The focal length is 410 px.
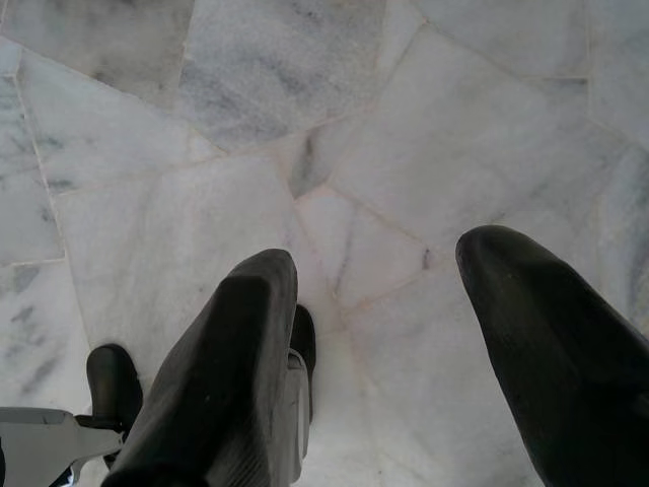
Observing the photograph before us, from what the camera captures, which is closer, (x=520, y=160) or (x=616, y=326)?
(x=616, y=326)

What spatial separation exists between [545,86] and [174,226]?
643 mm

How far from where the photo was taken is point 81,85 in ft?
2.196

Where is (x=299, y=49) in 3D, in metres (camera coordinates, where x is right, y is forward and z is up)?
(-0.040, 0.666, 0.315)

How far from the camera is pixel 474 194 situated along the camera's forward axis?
655 mm

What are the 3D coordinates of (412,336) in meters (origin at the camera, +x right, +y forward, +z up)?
(0.138, 0.642, -0.148)

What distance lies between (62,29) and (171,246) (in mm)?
406

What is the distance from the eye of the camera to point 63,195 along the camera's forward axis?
661 millimetres

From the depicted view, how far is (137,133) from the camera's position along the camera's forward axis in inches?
26.14

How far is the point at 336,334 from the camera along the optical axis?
0.644 meters

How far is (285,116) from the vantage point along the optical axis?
66.1cm

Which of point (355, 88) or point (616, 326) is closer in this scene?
point (616, 326)

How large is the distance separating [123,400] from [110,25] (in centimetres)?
60.3

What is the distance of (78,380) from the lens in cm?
64.7

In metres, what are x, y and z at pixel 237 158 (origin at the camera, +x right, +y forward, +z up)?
(-0.140, 0.660, 0.134)

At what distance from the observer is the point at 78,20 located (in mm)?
674

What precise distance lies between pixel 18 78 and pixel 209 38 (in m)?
0.322

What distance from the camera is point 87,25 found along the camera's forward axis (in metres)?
0.673

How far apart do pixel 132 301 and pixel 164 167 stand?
221 mm

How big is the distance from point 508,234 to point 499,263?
0.013m
